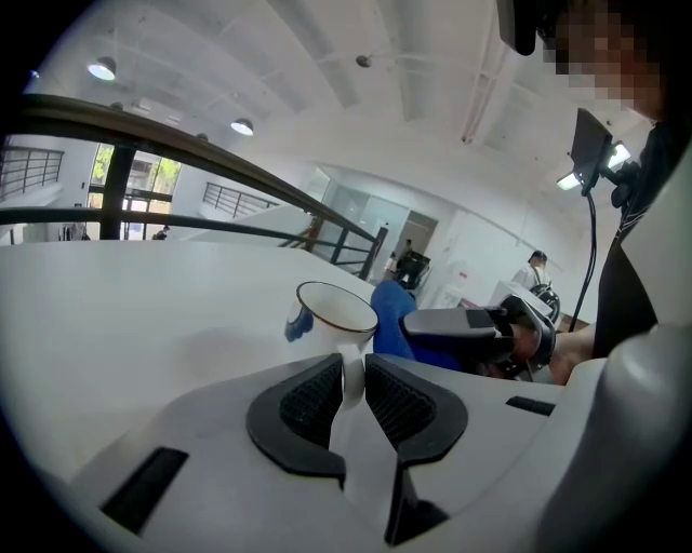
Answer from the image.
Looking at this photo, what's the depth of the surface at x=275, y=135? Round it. Approx. 376 cm.
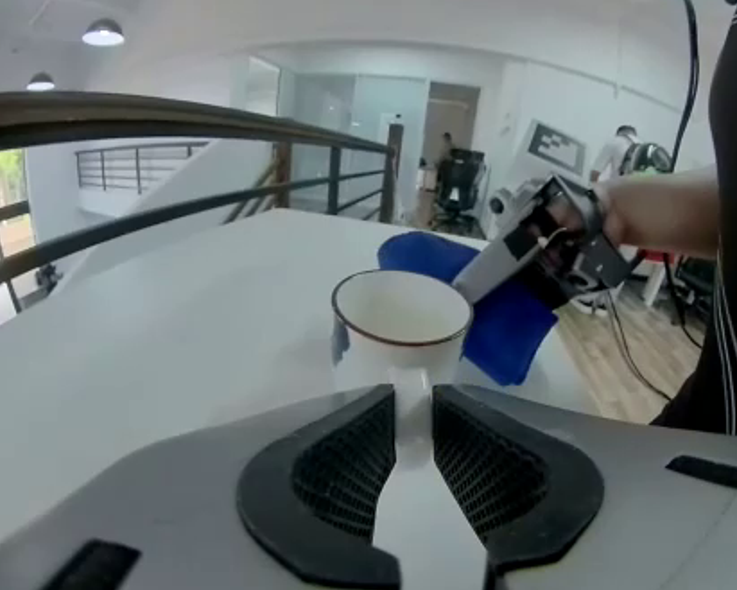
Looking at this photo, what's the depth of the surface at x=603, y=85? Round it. Approx. 184 cm.
